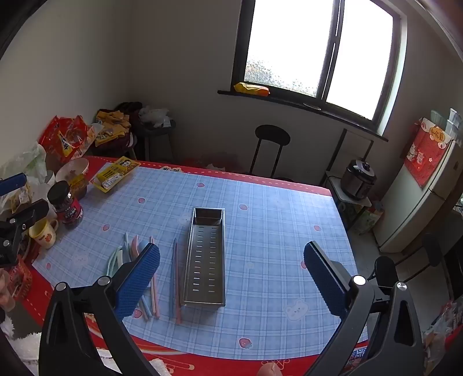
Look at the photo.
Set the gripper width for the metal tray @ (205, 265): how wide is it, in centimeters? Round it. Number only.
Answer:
10
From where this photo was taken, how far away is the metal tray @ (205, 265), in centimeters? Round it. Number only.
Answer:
42
